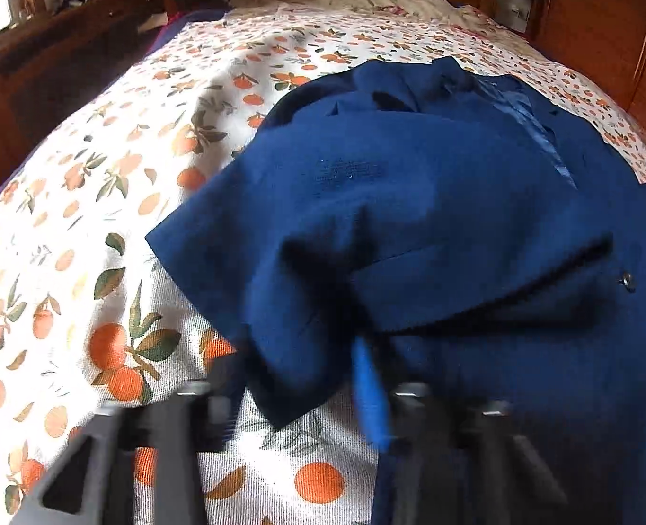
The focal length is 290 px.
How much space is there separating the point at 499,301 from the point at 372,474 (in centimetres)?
9.3

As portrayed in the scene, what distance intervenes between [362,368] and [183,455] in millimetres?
63

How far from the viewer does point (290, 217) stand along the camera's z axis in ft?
0.392

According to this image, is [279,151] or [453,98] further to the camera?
[453,98]

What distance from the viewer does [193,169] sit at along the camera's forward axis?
179mm

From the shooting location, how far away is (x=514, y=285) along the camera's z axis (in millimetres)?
105

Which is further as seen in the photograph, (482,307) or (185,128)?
(185,128)

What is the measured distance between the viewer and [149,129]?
23.0cm

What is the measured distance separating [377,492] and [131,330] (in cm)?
14.3

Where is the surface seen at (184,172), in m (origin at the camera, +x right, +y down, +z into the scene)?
(-0.093, -0.062, 0.175)

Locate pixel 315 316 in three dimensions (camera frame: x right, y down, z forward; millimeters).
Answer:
(-3, 20, 108)

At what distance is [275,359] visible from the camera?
0.342 feet

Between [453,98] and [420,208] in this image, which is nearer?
[420,208]

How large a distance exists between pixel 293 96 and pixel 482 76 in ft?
1.220

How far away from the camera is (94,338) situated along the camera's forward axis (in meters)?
0.119

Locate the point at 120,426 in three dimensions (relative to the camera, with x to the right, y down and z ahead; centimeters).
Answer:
(-5.4, 4.6, 5.6)

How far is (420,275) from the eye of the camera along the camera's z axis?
0.108 m

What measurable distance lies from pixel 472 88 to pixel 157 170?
0.389 m

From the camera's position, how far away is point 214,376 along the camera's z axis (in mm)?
81

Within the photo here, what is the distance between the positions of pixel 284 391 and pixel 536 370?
125 mm

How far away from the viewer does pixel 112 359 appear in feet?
0.380

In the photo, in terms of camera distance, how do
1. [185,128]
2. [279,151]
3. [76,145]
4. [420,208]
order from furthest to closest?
[76,145], [185,128], [279,151], [420,208]

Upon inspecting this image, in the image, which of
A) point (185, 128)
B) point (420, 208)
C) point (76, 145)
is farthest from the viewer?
point (76, 145)
